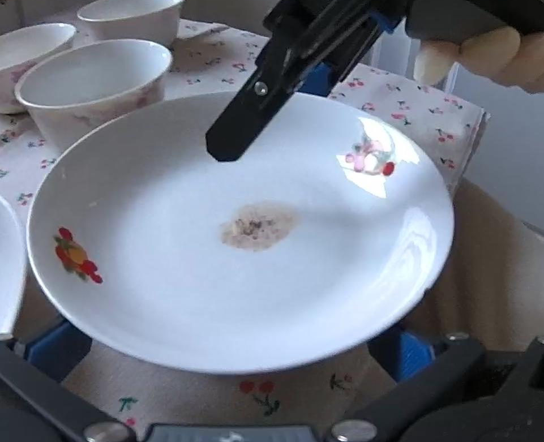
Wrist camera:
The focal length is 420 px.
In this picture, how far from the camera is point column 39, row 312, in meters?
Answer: 0.175 meters
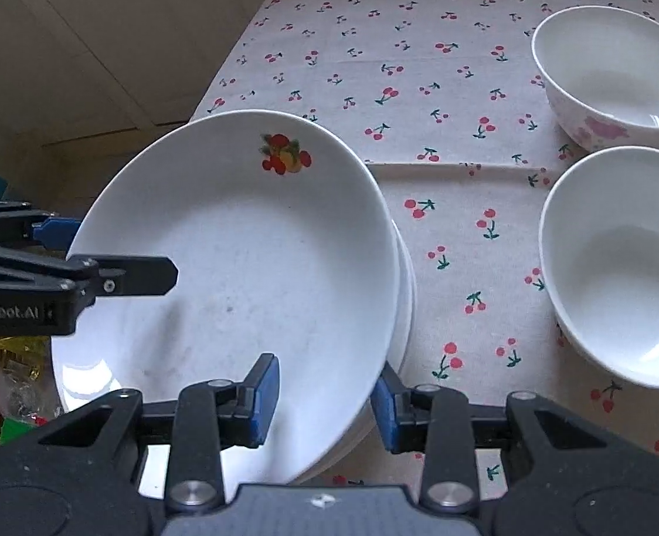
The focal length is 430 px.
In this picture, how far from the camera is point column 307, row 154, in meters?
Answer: 0.173 meters
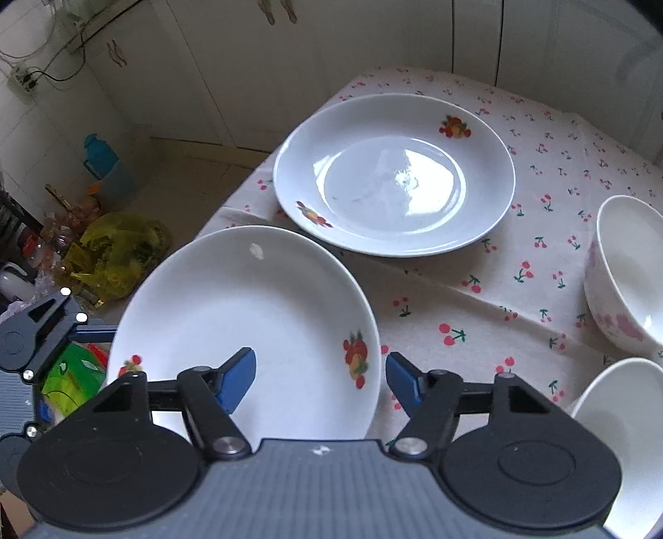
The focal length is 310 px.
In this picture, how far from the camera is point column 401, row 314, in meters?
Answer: 0.188 meters
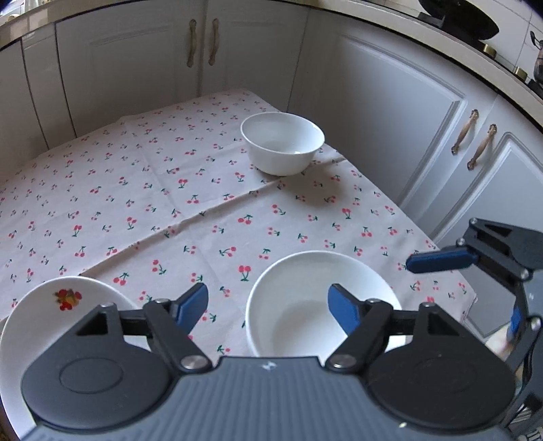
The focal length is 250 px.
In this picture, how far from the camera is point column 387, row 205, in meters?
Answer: 0.337 meters
